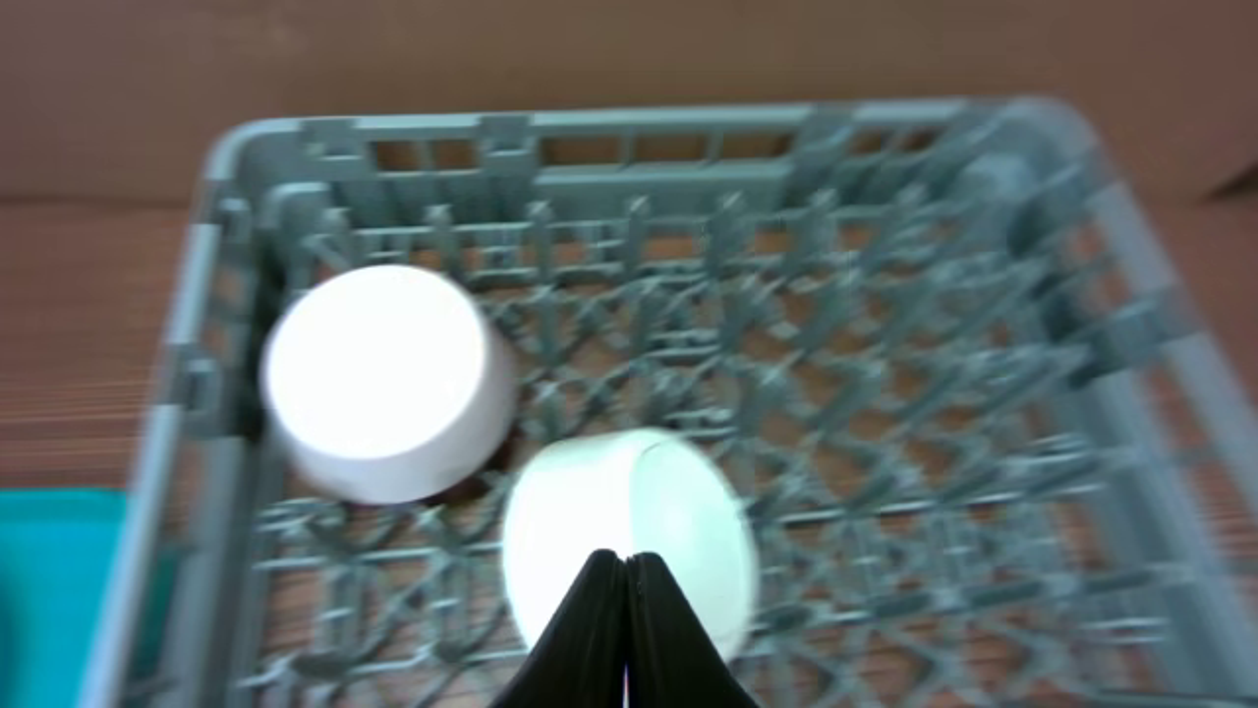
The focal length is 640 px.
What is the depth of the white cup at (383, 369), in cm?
30.7
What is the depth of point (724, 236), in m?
0.41
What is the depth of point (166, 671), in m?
0.25
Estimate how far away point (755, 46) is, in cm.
35.8
